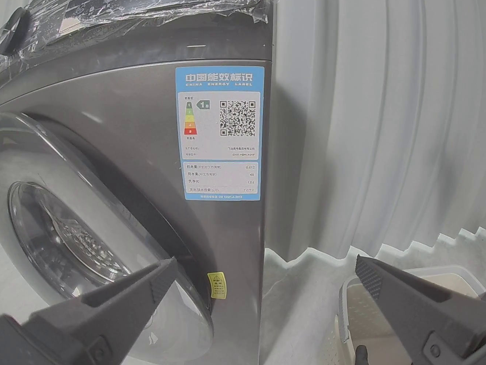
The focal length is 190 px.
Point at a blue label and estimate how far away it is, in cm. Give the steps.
Position in the image: (220, 134)
Endpoints: (178, 132), (261, 133)
Apparent span = √((261 − 178)² + (133 − 132)²) = 83 px
Physical span ≈ 6.6 cm
Depth = focal length × physical span ÷ apparent span = 190 × 6.6 ÷ 83 = 15.1 cm
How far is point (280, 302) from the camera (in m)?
0.62
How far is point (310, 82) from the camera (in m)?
0.56
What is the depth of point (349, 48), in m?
0.58
